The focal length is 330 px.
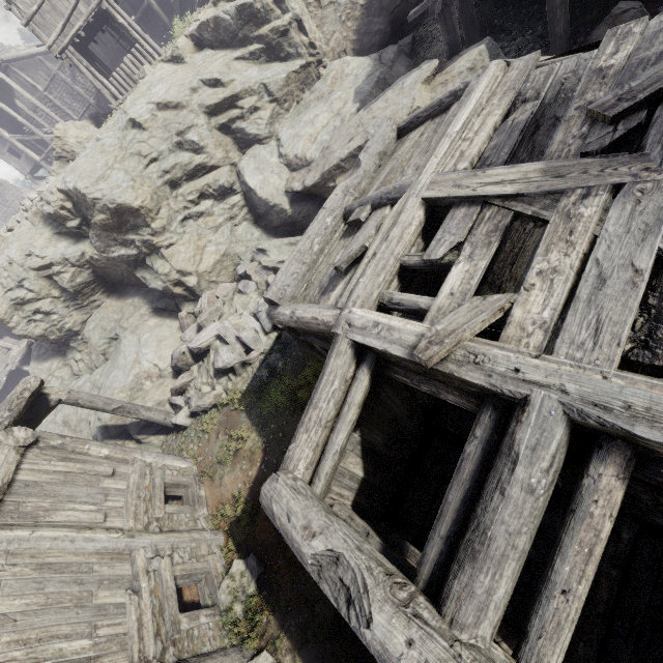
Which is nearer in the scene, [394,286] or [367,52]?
[394,286]

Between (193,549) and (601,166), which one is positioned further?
(193,549)

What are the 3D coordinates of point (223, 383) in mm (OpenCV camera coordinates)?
(-3396, 1641, 10398)

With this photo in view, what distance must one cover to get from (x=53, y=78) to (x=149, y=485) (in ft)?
129

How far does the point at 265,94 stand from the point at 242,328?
29.4 ft

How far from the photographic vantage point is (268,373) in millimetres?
9773

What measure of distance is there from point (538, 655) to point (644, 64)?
5393 millimetres

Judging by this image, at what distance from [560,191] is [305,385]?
6.72 meters

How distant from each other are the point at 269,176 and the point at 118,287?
8649 mm

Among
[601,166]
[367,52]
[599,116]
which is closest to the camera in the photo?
[601,166]

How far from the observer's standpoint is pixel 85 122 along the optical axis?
17312 mm

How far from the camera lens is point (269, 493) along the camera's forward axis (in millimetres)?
3654

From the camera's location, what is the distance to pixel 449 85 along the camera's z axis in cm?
815

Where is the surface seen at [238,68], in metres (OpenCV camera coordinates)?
(-3.51, -9.95, 12.55)

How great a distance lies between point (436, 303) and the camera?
3.56 metres

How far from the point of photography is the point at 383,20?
1404 cm

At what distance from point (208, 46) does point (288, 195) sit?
23.5 feet

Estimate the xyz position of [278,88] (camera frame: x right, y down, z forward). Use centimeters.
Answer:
(-199, -907, 1238)

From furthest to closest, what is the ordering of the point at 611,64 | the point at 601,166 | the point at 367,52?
the point at 367,52, the point at 611,64, the point at 601,166

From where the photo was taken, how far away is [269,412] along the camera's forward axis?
29.7ft

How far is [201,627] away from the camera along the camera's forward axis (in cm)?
610

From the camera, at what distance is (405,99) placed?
27.5ft

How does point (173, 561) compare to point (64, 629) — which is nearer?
point (64, 629)
